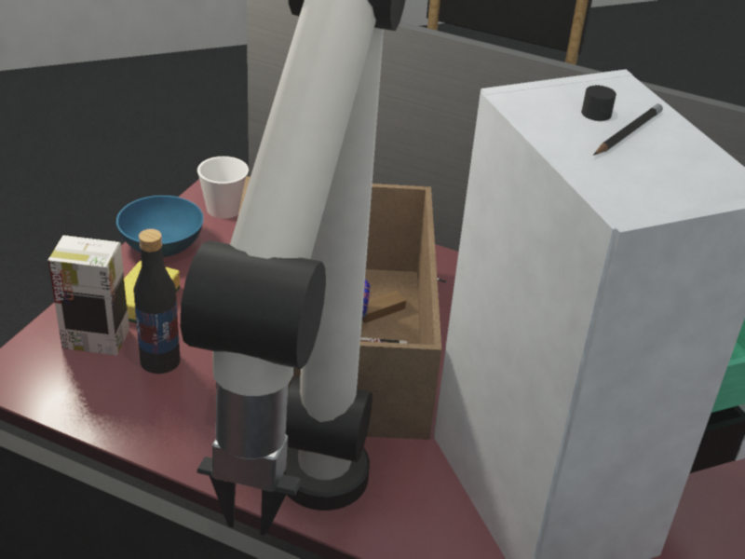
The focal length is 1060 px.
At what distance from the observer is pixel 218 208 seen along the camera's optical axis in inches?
74.47

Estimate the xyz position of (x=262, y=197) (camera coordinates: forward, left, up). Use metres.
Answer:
(0.901, 0.094, 0.070)

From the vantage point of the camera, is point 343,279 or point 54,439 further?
point 54,439

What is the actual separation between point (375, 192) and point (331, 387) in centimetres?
50.9

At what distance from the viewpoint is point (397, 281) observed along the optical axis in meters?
1.787

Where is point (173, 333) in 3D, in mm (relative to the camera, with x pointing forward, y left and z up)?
(1548, 291, -78)

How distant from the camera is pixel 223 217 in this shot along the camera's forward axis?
1.907 meters

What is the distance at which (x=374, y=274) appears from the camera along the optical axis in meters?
1.800

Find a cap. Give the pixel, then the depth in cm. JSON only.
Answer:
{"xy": [598, 102], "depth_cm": 112.7}

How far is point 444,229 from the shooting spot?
208.2 cm

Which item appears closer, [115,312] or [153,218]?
[115,312]

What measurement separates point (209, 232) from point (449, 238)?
0.490 meters

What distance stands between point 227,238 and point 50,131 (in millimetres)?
1844

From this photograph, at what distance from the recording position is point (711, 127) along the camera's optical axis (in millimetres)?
1735

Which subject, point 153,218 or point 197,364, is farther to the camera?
point 153,218

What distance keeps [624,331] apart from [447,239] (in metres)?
1.045

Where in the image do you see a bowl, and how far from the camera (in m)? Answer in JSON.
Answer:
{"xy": [163, 219], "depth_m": 1.864}

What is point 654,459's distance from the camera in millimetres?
1224

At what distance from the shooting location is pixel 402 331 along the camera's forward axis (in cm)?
168.5
